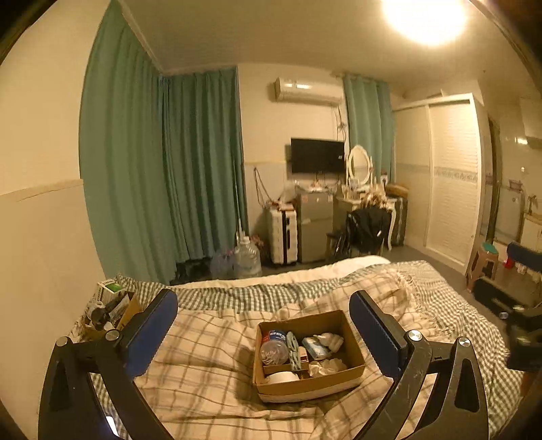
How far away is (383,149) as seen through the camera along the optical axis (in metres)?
2.520

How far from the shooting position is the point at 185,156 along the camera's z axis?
223.1 centimetres

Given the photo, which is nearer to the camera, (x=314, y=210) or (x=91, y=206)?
(x=91, y=206)

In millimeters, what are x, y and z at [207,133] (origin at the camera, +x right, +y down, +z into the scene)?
(-654, -1160, 2203)

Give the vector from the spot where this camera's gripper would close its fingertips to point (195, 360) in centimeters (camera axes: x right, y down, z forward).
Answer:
(-15.7, 26.6, 27.1)

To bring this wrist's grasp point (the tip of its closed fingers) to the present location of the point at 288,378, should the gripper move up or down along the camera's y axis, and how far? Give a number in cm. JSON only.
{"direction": "down", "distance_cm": 25.9}

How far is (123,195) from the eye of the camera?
115.7 centimetres

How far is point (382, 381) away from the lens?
285mm

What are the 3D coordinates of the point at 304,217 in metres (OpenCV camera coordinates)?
(0.446, -0.150, 2.221)

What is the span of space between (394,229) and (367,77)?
91.20 inches

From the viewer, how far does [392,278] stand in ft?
1.962

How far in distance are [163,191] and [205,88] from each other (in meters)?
1.366

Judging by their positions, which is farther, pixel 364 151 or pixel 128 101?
pixel 364 151

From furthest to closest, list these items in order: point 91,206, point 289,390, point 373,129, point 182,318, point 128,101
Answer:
point 373,129, point 128,101, point 91,206, point 182,318, point 289,390

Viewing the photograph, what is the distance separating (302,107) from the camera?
2.259m

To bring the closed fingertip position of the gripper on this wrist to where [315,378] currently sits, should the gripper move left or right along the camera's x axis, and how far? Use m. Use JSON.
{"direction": "right", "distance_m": 0.095}

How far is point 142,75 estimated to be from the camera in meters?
1.255

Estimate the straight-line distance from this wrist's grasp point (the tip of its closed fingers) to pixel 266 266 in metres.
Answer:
2.194

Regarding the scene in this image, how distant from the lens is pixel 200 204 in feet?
7.981

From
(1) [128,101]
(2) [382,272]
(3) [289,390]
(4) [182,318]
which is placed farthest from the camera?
(1) [128,101]

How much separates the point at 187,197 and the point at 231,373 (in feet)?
7.463

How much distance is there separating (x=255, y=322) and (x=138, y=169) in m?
1.519

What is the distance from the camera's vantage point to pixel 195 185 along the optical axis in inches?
93.32

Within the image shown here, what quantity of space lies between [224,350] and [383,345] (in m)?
0.478

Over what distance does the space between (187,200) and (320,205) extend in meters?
1.563

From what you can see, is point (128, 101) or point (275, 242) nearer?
point (128, 101)

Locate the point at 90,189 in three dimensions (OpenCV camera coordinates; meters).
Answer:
(-0.879, -0.218, 0.777)
